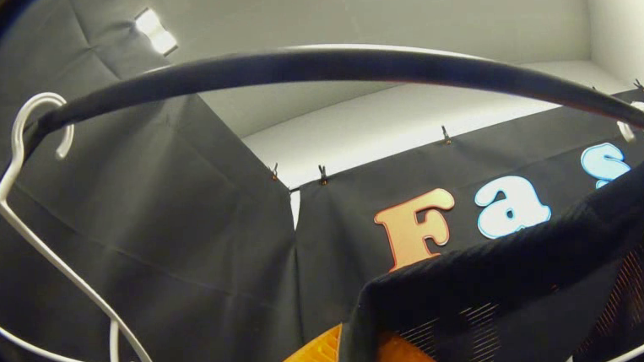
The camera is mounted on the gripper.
The spot at pixel (262, 111) lies at roughly 180.5 cm from the camera.
The segment joining the spot at pixel (422, 23) and the spot at pixel (522, 204) has a length of 129.0 cm.
The real-world distance between the spot at pixel (280, 68) and the spot at pixel (379, 208) is approximately 91.3 cm.
Straight-line distance, the spot at pixel (285, 352) to the spot at pixel (262, 111): 163.8 cm.
